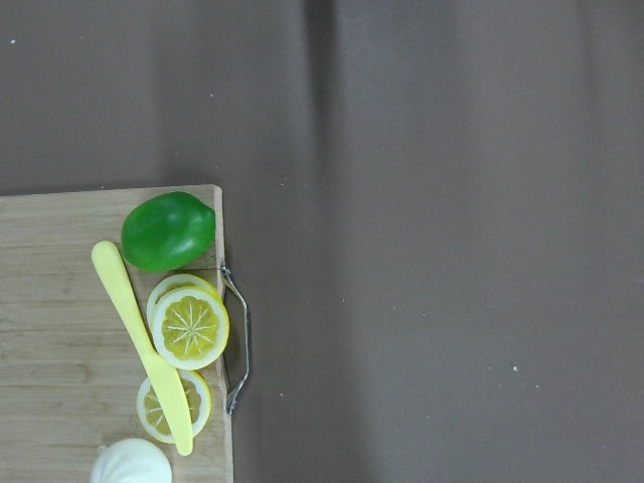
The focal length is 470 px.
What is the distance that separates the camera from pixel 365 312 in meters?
0.357

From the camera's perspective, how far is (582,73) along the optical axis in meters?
0.340

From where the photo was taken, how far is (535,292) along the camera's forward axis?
0.343 m

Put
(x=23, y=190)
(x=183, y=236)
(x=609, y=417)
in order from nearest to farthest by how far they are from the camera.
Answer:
(x=183, y=236) → (x=609, y=417) → (x=23, y=190)

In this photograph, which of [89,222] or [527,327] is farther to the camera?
[89,222]

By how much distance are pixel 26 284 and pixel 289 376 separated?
22.3 centimetres

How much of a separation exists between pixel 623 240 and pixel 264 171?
27.1 centimetres

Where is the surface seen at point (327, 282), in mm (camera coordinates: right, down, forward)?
(3, 33, 361)

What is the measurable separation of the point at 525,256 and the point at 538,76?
5.23 inches

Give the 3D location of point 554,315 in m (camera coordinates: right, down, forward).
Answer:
(0.170, 0.055, 0.341)

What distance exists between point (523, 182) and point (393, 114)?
109mm

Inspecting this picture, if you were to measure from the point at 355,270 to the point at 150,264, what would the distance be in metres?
0.149

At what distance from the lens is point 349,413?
35.8 cm

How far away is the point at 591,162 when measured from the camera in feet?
1.112

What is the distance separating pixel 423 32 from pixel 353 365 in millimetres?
260

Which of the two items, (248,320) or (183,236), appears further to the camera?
(248,320)

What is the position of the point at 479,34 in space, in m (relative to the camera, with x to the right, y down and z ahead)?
(0.117, -0.154, 0.349)

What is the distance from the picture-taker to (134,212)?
1.043 feet

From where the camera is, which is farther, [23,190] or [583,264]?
[23,190]

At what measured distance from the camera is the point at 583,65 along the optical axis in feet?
1.115

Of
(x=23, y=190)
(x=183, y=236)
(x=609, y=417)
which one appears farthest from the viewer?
(x=23, y=190)

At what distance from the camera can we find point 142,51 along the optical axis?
0.379 m

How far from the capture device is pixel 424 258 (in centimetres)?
35.2
